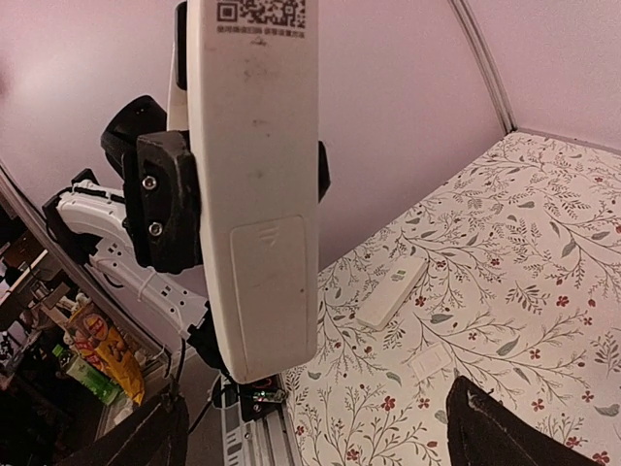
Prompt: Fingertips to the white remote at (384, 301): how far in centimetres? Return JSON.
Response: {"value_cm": 41.0}

